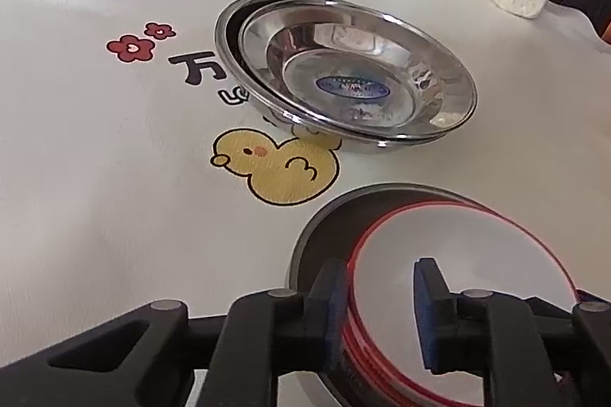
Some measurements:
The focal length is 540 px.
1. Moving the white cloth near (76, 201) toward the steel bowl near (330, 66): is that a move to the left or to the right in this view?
right
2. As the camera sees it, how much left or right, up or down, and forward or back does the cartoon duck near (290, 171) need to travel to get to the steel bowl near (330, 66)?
1.4 centimetres to the right; 6.9 centimetres up; 8.0 centimetres forward
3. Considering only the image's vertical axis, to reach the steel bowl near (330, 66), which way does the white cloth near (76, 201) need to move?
up
